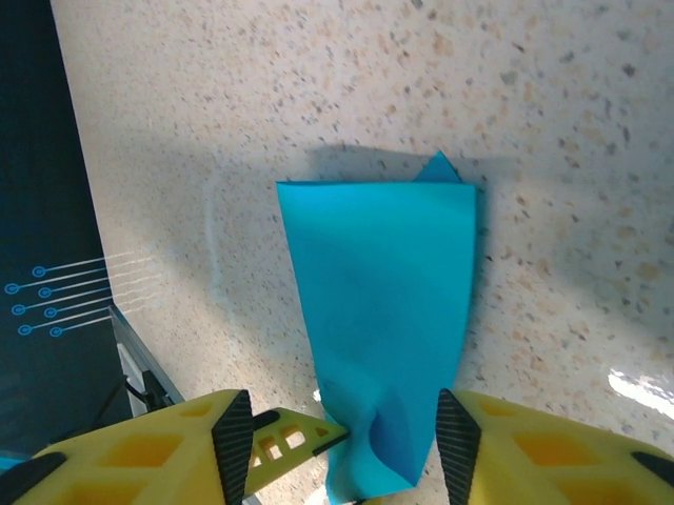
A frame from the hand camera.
Q: I need the approach-axis distance from the fingertips to the blue sheet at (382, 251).
[a] 0.074 meters
[b] 0.115 meters
A: a
Q: How far must the end effector travel sideways and vertically to aim directly at the blue sheet?
A: right 0.015 meters and up 0.004 meters
